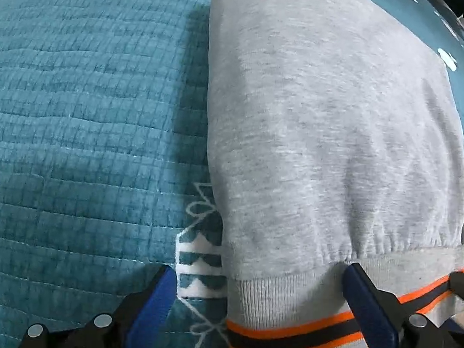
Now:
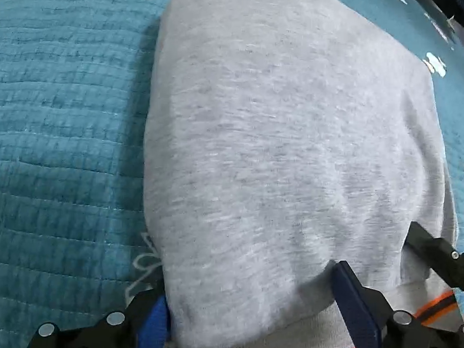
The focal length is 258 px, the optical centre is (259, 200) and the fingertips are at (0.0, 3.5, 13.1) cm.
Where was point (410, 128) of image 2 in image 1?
[431, 110]
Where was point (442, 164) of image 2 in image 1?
[461, 142]
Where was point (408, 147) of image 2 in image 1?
[430, 124]
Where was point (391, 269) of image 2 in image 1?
[427, 224]
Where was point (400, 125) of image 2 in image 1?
[422, 105]
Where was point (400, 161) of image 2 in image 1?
[424, 135]
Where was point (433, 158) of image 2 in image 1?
[452, 135]
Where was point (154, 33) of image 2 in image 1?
[197, 17]
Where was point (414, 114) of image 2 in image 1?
[433, 98]
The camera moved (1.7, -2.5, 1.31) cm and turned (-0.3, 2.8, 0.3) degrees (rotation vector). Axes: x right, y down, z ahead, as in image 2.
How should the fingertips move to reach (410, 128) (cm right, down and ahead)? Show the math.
Same point in image 1: (431, 110)
Lens distortion: too large to triangulate
Depth ≈ 16.2 cm
Right of the camera ≈ 11.2 cm
Down from the camera ≈ -5.3 cm
Offset = (right, down, depth) - fingertips = (11.2, -5.3, 16.2) - (0.0, 3.5, 13.1) = (11.2, -8.8, 3.1) cm
Would closing now pinch that exact spot? no
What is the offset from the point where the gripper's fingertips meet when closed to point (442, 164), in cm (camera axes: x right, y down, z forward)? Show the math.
Same point in image 1: (461, 142)
Lens distortion: too large to triangulate
Depth ≈ 16.8 cm
Right of the camera ≈ 14.8 cm
Down from the camera ≈ -2.9 cm
Offset = (right, down, depth) - fingertips = (14.8, -2.9, 16.8) - (0.0, 3.5, 13.1) = (14.8, -6.4, 3.7) cm
Would closing now pinch that exact spot? no
